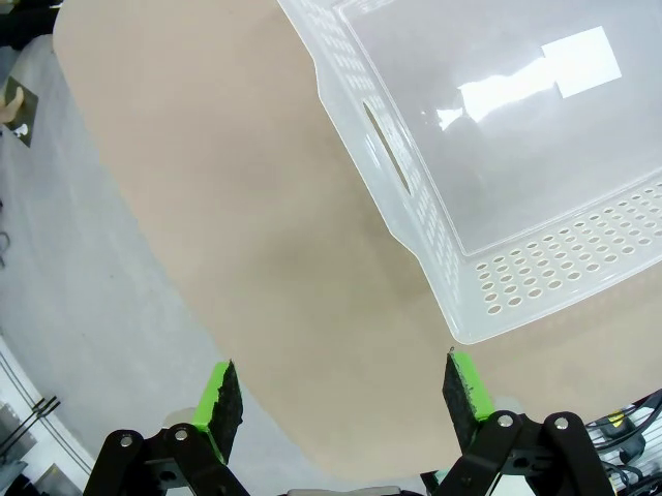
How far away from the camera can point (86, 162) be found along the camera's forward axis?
1183 millimetres

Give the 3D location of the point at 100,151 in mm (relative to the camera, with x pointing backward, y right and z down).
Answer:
(-260, -180, -85)

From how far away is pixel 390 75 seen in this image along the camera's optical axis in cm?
21.0

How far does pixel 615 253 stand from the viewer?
0.162 meters

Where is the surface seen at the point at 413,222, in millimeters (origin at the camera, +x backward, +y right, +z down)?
(-172, 42, -16)

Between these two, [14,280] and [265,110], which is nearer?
[265,110]

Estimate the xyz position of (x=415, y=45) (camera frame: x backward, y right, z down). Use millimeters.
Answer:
(-200, 56, -128)

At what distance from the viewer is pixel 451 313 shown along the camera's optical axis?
18.4cm

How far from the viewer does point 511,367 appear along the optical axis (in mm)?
275

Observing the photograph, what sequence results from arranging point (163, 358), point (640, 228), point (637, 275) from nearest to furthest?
point (640, 228), point (637, 275), point (163, 358)

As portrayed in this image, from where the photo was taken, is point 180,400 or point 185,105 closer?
point 185,105

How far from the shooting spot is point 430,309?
267 mm

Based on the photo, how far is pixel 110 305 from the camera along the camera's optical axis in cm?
142.9

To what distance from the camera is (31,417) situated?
200.7 cm

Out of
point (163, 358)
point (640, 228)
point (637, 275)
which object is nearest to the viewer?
point (640, 228)

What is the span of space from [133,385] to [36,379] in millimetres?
974

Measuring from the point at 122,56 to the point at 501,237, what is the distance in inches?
12.04

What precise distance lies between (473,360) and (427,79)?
21.2 centimetres

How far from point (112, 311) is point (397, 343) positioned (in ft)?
4.996

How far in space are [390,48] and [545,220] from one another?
15.4 cm

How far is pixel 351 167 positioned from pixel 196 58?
0.132 meters

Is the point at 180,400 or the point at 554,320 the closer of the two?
the point at 554,320

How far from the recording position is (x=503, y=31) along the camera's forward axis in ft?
0.607
